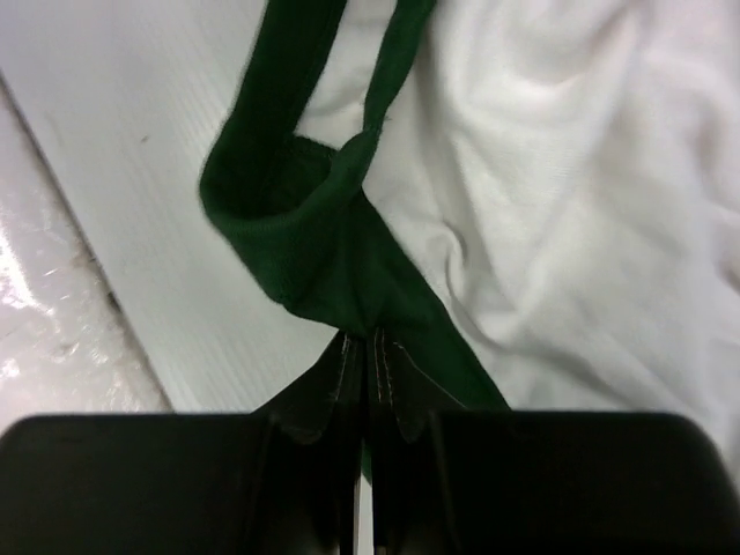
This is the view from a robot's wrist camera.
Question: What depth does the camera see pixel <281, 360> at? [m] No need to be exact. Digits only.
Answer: 0.18

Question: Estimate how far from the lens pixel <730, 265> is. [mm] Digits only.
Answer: 131

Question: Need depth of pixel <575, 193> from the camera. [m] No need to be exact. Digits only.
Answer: 0.14

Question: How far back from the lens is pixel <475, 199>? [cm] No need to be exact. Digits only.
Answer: 14

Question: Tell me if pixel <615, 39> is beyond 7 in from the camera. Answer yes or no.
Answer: no

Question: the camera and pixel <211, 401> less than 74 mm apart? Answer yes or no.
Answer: no

